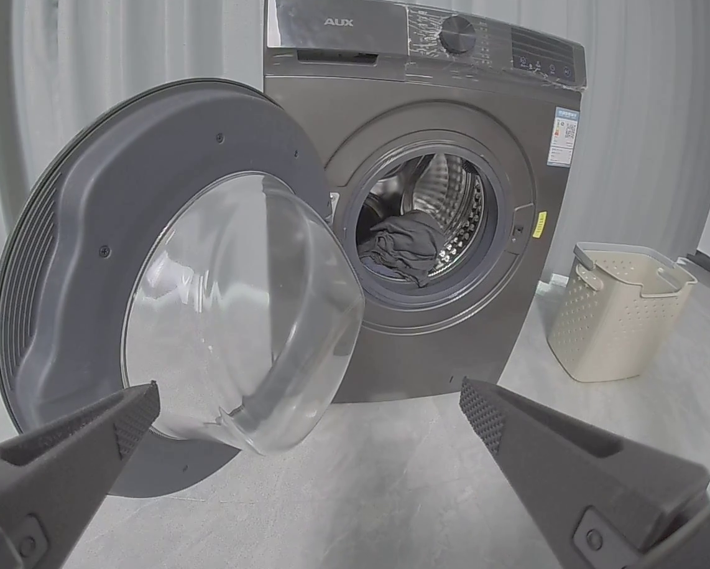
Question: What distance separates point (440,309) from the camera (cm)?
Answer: around 70 centimetres

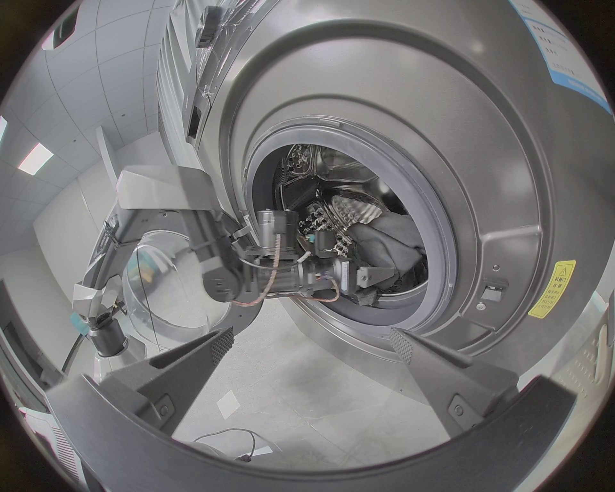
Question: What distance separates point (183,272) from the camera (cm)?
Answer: around 34 centimetres

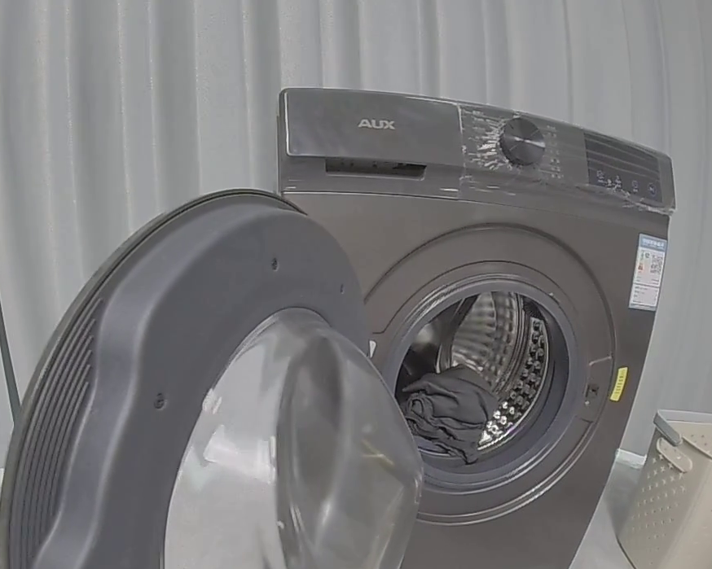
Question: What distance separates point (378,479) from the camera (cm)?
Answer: around 31 centimetres

